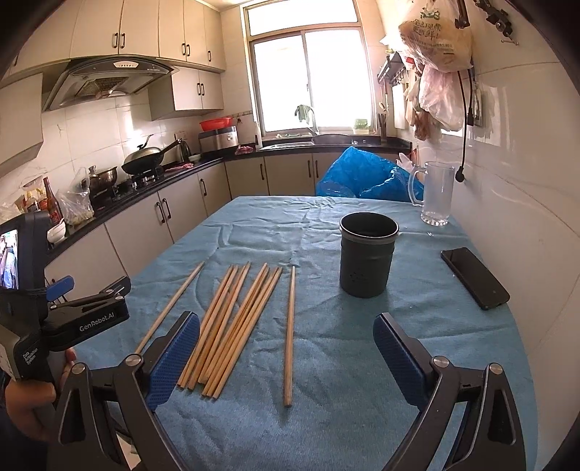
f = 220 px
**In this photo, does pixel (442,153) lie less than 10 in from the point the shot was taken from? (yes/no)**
no

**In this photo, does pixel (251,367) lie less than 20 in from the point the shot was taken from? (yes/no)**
yes

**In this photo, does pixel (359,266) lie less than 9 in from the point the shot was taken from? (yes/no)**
no

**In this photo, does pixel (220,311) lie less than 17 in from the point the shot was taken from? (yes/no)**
yes

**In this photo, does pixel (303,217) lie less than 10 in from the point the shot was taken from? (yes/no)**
no

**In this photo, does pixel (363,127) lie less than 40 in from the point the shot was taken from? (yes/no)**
no

